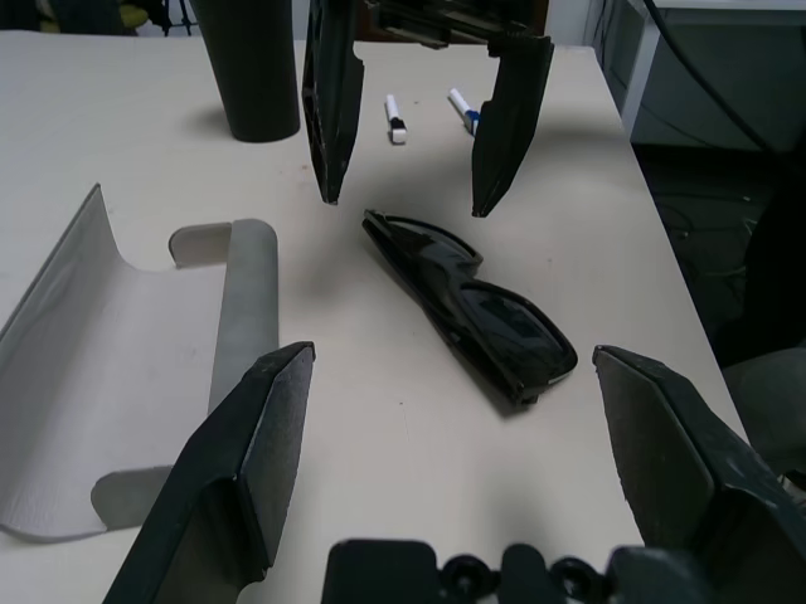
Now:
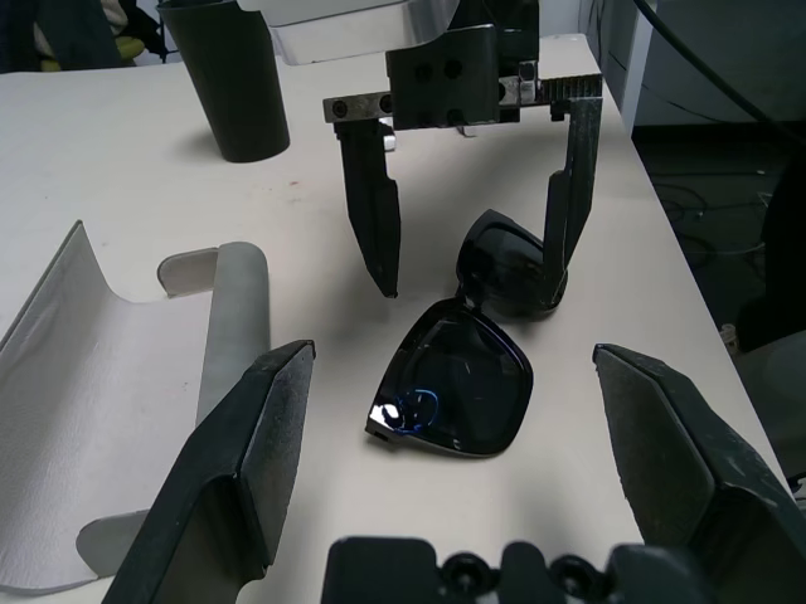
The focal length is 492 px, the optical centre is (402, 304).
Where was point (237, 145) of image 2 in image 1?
[247, 124]
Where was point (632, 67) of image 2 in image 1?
[633, 85]
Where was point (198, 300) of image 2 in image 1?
[208, 272]
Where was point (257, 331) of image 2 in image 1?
[268, 307]
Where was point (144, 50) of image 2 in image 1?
[147, 21]
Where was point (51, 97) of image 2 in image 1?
[55, 59]
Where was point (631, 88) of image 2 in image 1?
[630, 104]
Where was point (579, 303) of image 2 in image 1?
[578, 304]
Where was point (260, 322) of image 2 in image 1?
[271, 298]
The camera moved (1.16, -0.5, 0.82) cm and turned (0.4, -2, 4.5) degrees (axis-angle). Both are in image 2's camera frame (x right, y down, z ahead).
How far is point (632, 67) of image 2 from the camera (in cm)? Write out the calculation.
Match in image 1: (633, 85)
Lens distortion: small
With the camera's turn undone = (633, 85) rotated by (-0.4, 2, -4.5) degrees = (635, 67)
Shift in x = 635 - 632 = 3 px, too small to triangulate
Estimated depth ~ 140.7 cm
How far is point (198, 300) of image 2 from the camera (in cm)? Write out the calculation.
Match in image 1: (208, 272)
Lens distortion: small
With the camera's turn undone = (208, 272) rotated by (-0.4, 2, -4.5) degrees = (226, 290)
Shift in x = 226 - 198 = 28 px
Pixels from centre = 226 - 402 = -176 px
Depth = (focal length * move right - pixels from centre * move ahead) / shift = (492 * 1.16 - (-176) * 0.82) / 28 = (570.72 - (-144.32)) / 28 = 715.04 / 28 = 25.5 cm
